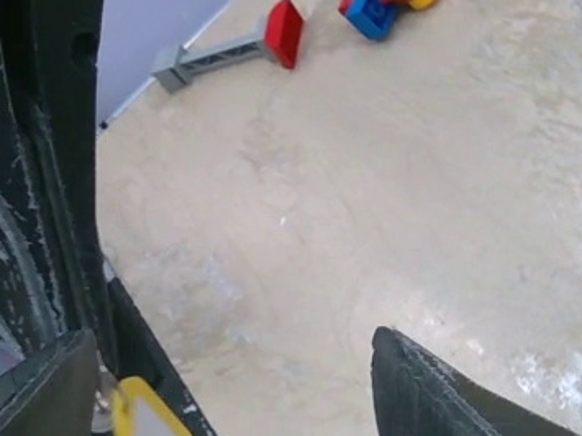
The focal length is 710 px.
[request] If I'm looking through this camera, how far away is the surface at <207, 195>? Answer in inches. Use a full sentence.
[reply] The estimated depth of the surface at <207, 195> from the camera is 25.4 inches.
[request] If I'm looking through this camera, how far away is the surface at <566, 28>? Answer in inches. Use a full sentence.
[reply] The estimated depth of the surface at <566, 28> from the camera is 21.6 inches.
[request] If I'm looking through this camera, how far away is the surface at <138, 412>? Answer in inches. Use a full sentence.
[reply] The estimated depth of the surface at <138, 412> from the camera is 6.3 inches.
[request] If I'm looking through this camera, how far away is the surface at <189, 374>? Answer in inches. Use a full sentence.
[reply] The estimated depth of the surface at <189, 374> from the camera is 21.5 inches.
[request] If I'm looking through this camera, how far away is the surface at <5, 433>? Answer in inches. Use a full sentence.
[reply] The estimated depth of the surface at <5, 433> from the camera is 3.4 inches.
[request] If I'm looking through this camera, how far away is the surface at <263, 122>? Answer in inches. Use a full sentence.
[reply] The estimated depth of the surface at <263, 122> from the camera is 25.9 inches.
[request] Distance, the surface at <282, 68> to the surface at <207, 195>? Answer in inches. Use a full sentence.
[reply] The distance of the surface at <282, 68> from the surface at <207, 195> is about 5.7 inches.
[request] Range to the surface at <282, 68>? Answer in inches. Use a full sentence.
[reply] The image puts the surface at <282, 68> at a depth of 26.9 inches.
